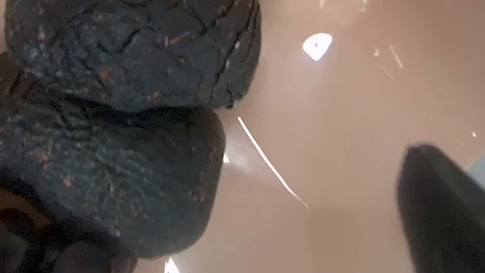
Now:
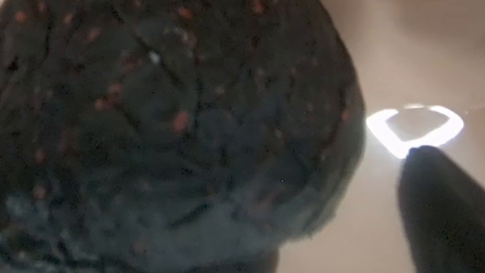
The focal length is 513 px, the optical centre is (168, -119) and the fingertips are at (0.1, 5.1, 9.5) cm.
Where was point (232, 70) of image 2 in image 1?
out of view
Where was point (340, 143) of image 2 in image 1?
[231, 17]
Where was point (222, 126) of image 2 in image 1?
out of view
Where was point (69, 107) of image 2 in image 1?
out of view
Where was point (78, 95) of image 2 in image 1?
out of view
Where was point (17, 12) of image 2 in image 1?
out of view
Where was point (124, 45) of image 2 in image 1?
out of view
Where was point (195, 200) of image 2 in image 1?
[130, 25]
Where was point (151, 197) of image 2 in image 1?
[103, 23]
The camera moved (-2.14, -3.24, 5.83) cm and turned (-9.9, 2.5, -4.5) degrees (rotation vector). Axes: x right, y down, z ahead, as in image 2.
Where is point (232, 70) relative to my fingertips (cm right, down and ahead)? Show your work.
Match in image 1: out of view, so can't triangulate
Depth by eye ≈ 8.4 cm
Right of the camera ≈ 1.1 cm
Down from the camera ≈ 2.9 cm
Offset = (right, down, depth) − fingertips = (1.1, 2.9, 8.4) − (0.1, 5.1, 9.5) = (1.0, -2.2, -1.1) cm
Would closing now pinch that exact spot? no
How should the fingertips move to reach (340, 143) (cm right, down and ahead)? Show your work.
Match in image 1: (231, 17)
Lens distortion: small
With the camera's turn undone = (231, 17) rotated by (9.9, -2.5, 4.5) degrees = (200, -71)
Disparity in y = -71 − 143 = -214 px
Pixels from centre = -71 − (-119) = 48 px
Depth = (focal length × move down − pixels from centre × move ahead) ÷ disparity = (513 × (-3.24) − 48 × 5.83) ÷ (-214) = (-1662.12 − 279.84) ÷ (-214) = -1941.96 ÷ (-214) = 9.1 cm
Right of the camera ≈ 3.1 cm
Down from the camera ≈ 4.3 cm
Offset = (right, down, depth) − fingertips = (3.1, 4.3, 9.1) − (0.1, 5.1, 9.5) = (3.0, -0.8, -0.4) cm
Would closing now pinch that exact spot? maybe
